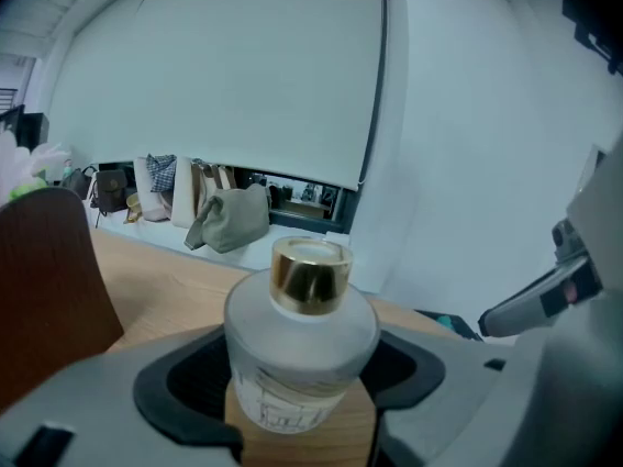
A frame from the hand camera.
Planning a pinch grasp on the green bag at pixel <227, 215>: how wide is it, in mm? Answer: Probably around 175 mm.
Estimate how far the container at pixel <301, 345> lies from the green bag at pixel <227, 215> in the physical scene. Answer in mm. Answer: They're about 405 mm apart.
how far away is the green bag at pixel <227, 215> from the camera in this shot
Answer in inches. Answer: Close to 16.3 in.
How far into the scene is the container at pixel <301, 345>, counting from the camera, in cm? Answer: It's roughly 7.3 cm from the lens.
